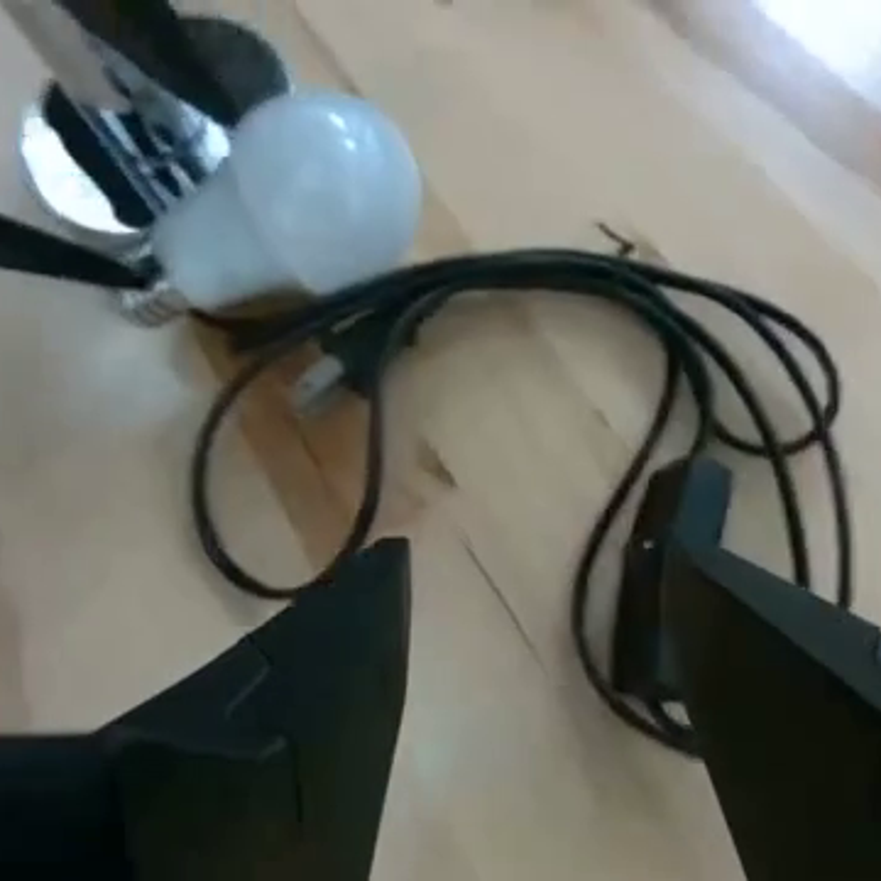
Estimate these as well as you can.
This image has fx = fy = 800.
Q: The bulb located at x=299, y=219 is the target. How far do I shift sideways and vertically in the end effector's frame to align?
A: Left 6.2 centimeters / up 3.4 centimeters
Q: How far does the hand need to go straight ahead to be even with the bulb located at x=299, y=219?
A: ~13.0 centimeters
